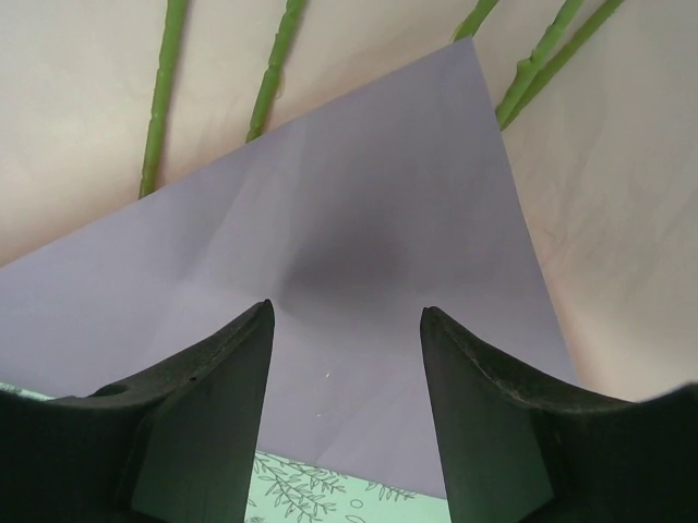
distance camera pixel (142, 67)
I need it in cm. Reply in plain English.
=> The depth at pixel (142, 67) is 15.0 centimeters.
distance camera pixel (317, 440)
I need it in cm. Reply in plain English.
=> The depth at pixel (317, 440) is 20.4 centimeters.
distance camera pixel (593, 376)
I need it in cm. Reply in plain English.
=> The depth at pixel (593, 376) is 19.4 centimeters.
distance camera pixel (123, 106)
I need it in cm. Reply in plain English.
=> The depth at pixel (123, 106) is 15.5 centimeters.
